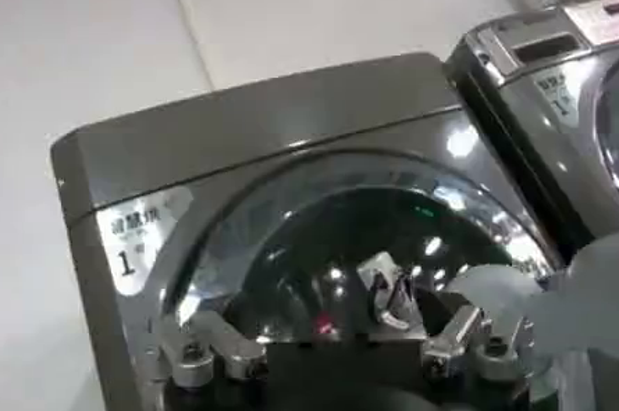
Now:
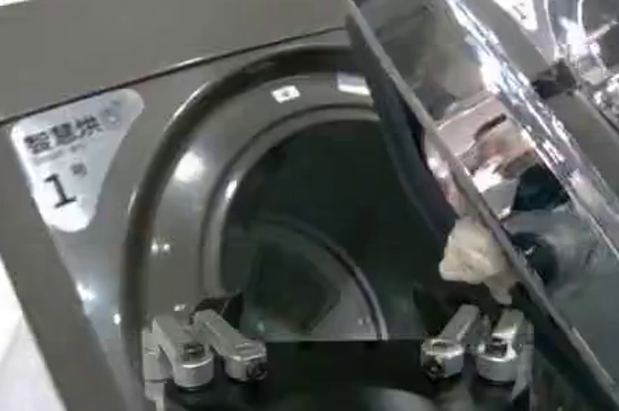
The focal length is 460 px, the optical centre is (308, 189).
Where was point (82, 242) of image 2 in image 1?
[136, 302]
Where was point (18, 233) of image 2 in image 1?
[96, 292]
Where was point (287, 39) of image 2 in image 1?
[319, 140]
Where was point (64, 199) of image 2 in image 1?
[127, 270]
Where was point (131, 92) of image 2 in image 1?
[185, 189]
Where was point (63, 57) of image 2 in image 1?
[142, 160]
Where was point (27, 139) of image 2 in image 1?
[109, 223]
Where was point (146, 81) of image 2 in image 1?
[199, 179]
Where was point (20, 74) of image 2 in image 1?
[111, 173]
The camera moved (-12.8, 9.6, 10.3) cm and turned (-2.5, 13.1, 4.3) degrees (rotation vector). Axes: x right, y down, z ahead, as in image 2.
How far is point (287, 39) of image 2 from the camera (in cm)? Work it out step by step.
Same point in image 1: (319, 140)
Lens distortion: small
With the camera's turn undone = (319, 140) rotated by (2.5, -13.1, -4.3) degrees = (208, 122)
Parallax in y = 122 - 39 = 83 px
Pixels from centre = 122 - 189 = -67 px
Depth = (focal length * move down - pixels from centre * move ahead) / parallax = (460 * 9.6 - (-67) * 10.3) / 83 = (4416 - (-690.1)) / 83 = 5106.1 / 83 = 61.5 cm
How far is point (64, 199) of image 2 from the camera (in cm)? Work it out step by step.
Same point in image 1: (127, 270)
Lens distortion: small
With the camera's turn undone = (127, 270) rotated by (2.5, -13.1, -4.3) degrees = (0, 278)
Parallax in y = 278 - 199 = 79 px
Pixels from centre = 278 - 189 = 89 px
Depth = (focal length * move down - pixels from centre * move ahead) / parallax = (460 * 9.6 - 89 * 10.3) / 79 = (4416 - 916.7) / 79 = 3499.3 / 79 = 44.3 cm
